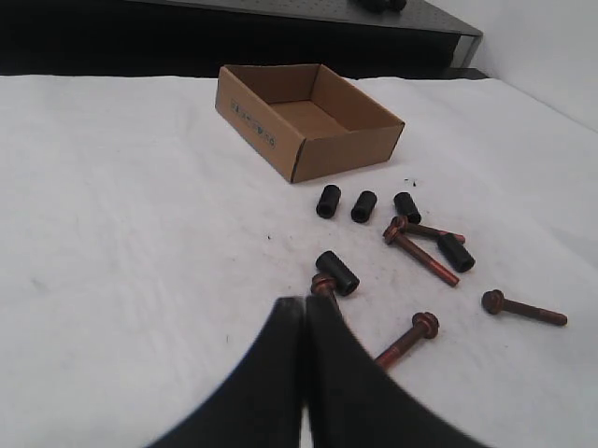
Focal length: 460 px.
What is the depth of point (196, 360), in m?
0.272
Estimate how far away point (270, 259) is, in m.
0.353
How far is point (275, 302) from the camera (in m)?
0.317
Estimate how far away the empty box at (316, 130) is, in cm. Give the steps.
Real size ≈ 18.8 cm
Opposite edges: (224, 66), (366, 166)
Apparent size = sqrt((366 - 224)^2 + (166 - 66)^2) = 174 px
Distance from the camera = focal length * real size / apparent size = 460 * 18.8 / 174 = 49.7 cm
